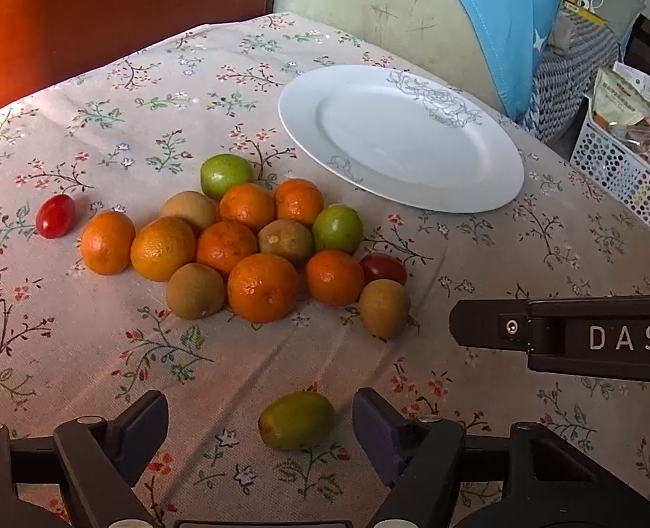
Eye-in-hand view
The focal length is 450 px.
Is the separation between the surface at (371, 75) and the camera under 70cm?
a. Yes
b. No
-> a.
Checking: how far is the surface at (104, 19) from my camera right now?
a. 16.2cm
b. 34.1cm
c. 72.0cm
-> b.
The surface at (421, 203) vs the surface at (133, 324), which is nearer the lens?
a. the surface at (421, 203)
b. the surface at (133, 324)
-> b.
